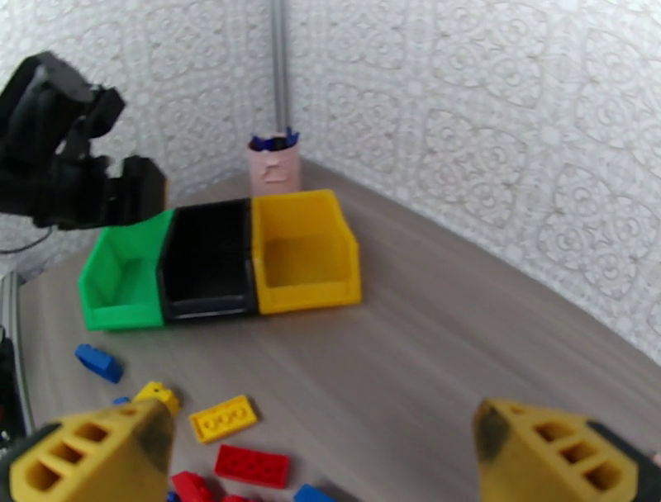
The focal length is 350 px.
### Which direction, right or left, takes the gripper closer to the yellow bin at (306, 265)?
left

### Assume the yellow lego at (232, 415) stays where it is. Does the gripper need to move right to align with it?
nope

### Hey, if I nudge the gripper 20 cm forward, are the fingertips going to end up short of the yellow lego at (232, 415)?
nope

